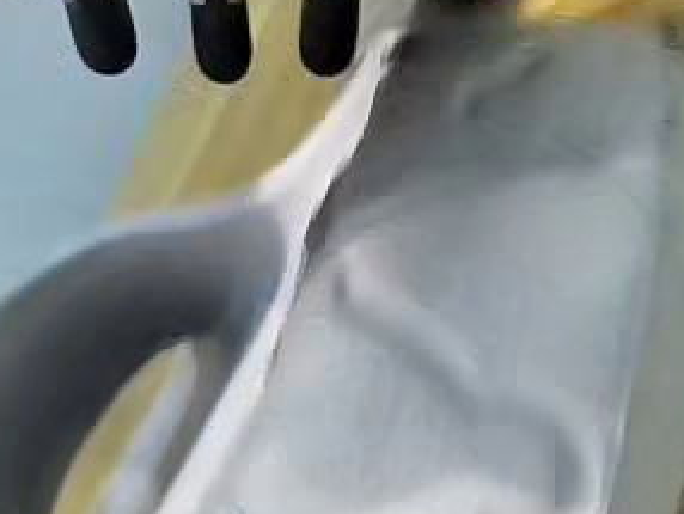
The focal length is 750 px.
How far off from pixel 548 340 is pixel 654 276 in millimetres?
16

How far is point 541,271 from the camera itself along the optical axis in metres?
0.106

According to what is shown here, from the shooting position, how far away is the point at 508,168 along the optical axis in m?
0.109

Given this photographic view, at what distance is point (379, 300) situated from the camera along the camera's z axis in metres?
0.107

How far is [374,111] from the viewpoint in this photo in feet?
0.387

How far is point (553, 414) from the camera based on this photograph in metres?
0.102

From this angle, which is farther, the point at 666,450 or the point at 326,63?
the point at 326,63

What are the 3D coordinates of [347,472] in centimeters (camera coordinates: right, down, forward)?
(0.1, 3.0, 10.8)

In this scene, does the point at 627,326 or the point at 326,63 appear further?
the point at 326,63

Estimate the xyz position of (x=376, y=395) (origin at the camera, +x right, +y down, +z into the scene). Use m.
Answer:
(0.005, 0.019, 0.110)

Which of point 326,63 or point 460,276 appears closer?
point 460,276

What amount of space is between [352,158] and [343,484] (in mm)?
47

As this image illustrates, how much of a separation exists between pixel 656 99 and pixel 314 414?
67 millimetres

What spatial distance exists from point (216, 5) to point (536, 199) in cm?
7.0

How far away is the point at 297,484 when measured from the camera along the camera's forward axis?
110 millimetres

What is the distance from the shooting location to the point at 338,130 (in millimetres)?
119

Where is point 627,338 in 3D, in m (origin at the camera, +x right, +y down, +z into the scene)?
(0.036, 0.010, 0.101)

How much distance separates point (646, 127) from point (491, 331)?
0.119ft

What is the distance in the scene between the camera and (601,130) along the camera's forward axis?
110 millimetres

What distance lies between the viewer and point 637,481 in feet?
0.325

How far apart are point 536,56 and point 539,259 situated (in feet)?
0.102
